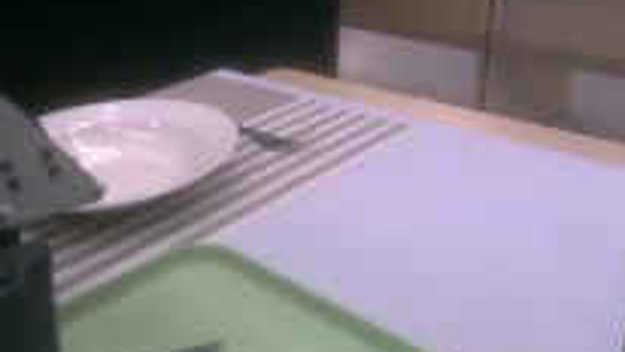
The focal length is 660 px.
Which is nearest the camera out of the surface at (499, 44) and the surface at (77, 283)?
The surface at (77, 283) sits closer.
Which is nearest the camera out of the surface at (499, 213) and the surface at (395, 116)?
The surface at (499, 213) sits closer.
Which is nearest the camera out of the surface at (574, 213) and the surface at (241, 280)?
The surface at (241, 280) sits closer.
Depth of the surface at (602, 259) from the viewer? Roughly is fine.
Maybe 17 inches.
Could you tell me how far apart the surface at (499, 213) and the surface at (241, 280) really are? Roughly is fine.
Somewhere around 8 inches.
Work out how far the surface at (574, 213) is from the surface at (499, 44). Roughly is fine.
They're about 26 inches apart.
